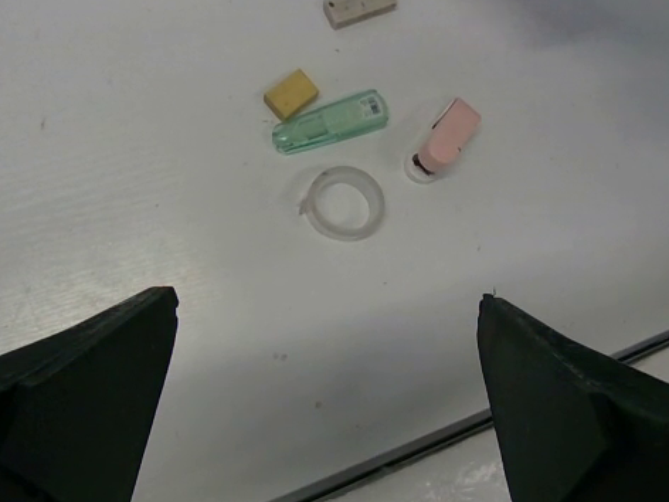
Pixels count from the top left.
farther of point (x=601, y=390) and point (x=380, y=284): Point (x=380, y=284)
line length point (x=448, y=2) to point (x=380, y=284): 23.1 centimeters
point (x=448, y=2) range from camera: 43.2 centimeters
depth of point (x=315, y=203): 36.9 centimeters
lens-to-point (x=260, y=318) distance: 36.5 centimeters
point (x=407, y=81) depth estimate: 41.4 centimeters
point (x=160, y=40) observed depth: 37.7 centimeters
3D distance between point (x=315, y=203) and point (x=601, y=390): 29.7 centimeters
